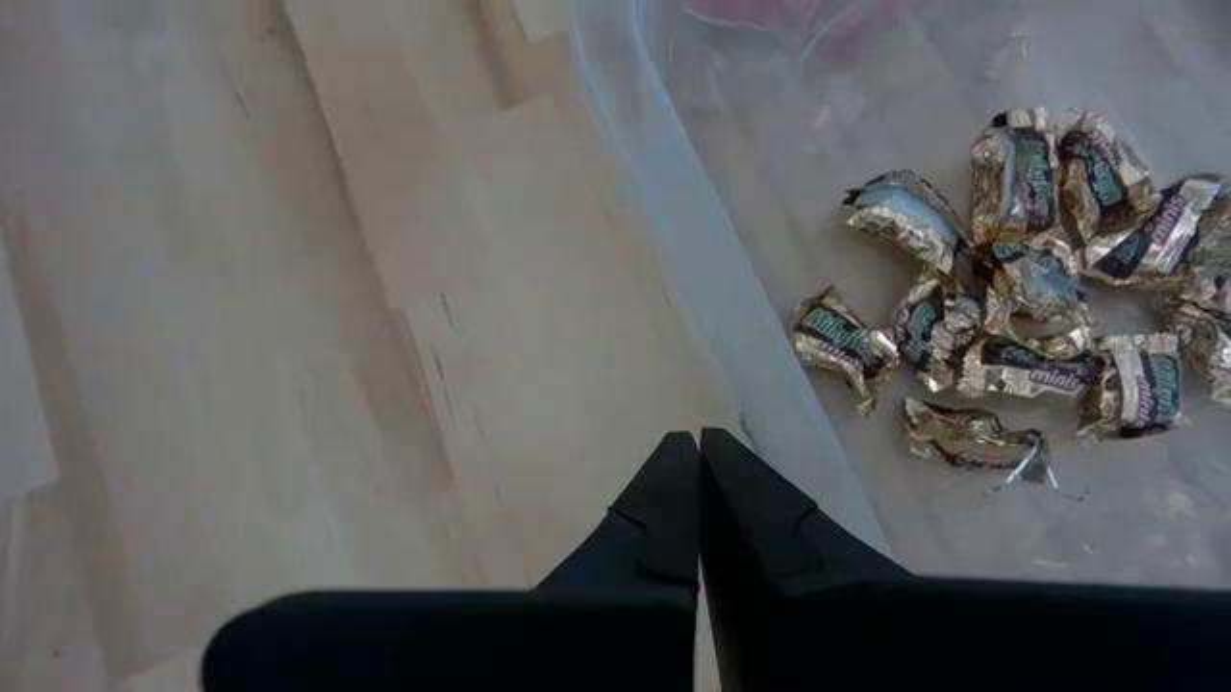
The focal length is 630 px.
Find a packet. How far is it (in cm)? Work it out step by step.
Position in the image: (839, 346)
Edge pixels: (796, 307), (884, 383)
Size in pixels = sqrt((884 - 796)**2 + (383 - 307)**2) = 116 px
True size ~ 4.3 cm
Depth = focal length * true size / size in pixels = 630 * 4.3 / 116 = 23.4 cm
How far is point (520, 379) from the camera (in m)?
0.244
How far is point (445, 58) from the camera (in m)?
0.270
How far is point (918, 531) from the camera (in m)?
0.233
